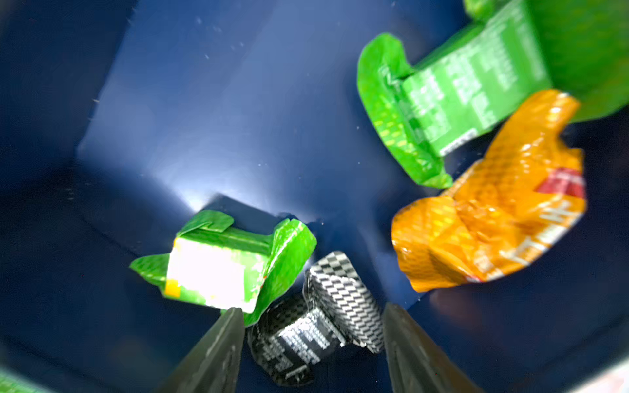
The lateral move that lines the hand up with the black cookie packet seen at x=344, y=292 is 1.5 cm to the right.
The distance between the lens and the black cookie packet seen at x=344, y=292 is 10.4 cm.
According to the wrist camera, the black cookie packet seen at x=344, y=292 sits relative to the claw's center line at 0.2 cm up.
